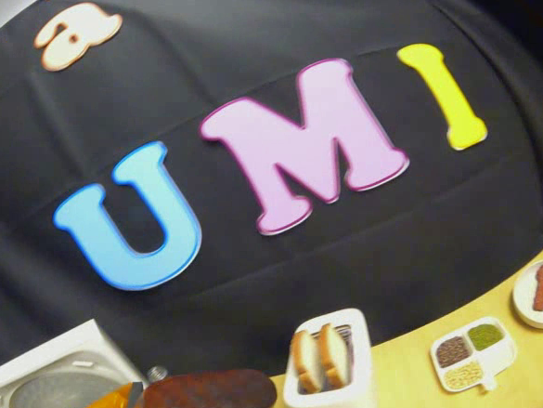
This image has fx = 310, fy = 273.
Pixel x=156, y=266 is at a depth of 58.4 centimeters.
The vector from the holder @ x=335, y=374 to pixel x=329, y=167 has a length of 41.6 centimeters.
Pixel x=329, y=167 sits deeper in the scene than the holder @ x=335, y=374, by 26.6 centimeters.
The camera is separated from pixel x=336, y=221 by 60.7 centimeters.
